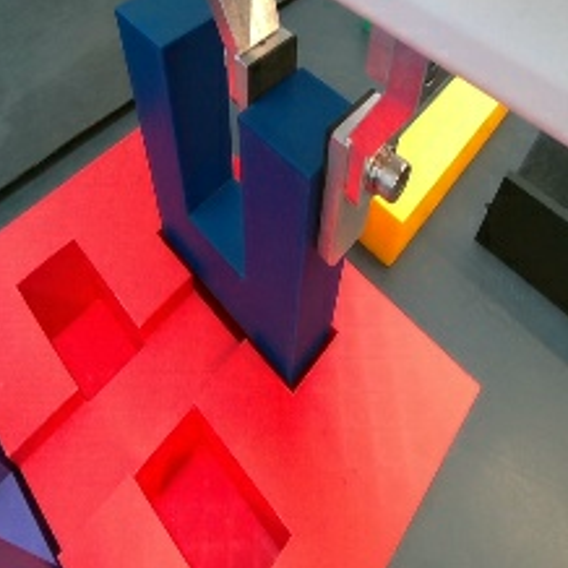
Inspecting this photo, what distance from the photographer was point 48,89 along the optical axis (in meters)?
0.314

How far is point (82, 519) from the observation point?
0.559 feet

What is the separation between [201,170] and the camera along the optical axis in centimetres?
19.1

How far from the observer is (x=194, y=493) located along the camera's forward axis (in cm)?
21.0

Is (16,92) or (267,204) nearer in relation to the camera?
(267,204)

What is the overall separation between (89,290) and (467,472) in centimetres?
23.6

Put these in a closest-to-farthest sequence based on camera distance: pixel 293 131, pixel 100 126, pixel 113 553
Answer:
pixel 293 131
pixel 113 553
pixel 100 126

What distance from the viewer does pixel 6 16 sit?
0.969 ft

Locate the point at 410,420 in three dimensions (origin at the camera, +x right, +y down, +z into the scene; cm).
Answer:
(5.7, 4.6, 18.6)

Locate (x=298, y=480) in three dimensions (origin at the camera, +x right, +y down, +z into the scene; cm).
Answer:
(0.6, 6.2, 17.2)

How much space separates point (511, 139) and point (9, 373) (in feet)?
1.284

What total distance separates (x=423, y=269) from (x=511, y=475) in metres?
0.111

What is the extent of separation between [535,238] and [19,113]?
37.7 centimetres

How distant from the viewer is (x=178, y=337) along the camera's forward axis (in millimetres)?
211

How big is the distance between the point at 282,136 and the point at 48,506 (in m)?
0.154

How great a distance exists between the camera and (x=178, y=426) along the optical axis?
7.58 inches

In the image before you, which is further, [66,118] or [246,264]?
[66,118]

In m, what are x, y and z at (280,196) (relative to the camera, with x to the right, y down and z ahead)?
(-0.001, -0.021, 0.133)

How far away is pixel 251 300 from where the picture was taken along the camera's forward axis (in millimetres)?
183

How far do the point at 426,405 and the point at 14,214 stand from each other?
0.987ft

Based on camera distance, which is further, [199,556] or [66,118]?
[66,118]

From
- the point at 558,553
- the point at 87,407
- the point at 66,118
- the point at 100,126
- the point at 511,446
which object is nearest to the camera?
the point at 87,407

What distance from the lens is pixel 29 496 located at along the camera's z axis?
0.179 m
